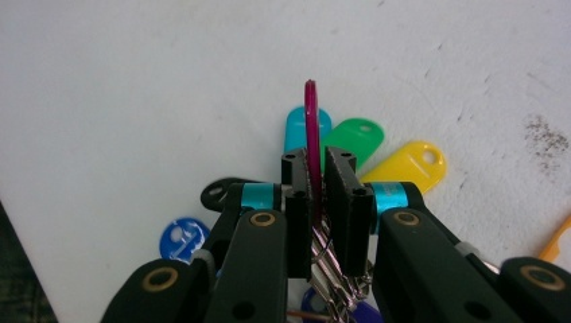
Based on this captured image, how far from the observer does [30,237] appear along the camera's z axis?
14.1 centimetres

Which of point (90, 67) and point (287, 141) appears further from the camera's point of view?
point (90, 67)

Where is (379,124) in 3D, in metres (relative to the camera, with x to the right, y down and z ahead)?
(0.045, -0.018, 0.142)

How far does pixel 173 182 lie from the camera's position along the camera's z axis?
14.3 cm

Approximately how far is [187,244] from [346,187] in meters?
0.084

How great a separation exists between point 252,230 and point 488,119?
0.426 feet

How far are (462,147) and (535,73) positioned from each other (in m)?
0.056

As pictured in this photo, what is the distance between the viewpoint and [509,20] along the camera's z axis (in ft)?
0.506

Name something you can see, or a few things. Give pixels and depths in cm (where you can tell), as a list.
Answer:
- ring (330,263)
- magenta tag (310,127): 10.2 cm

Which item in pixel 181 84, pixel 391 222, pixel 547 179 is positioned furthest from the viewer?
pixel 181 84

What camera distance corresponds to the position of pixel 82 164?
15.2 centimetres

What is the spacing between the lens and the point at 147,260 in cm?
13.2

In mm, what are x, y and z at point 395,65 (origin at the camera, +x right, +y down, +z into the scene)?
(57, -50, 152)

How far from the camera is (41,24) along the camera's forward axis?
192mm

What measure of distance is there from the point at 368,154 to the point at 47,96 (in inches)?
7.28

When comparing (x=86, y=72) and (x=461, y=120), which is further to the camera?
(x=86, y=72)

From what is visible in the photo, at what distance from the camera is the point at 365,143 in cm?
13.7

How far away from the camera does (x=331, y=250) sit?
91 millimetres
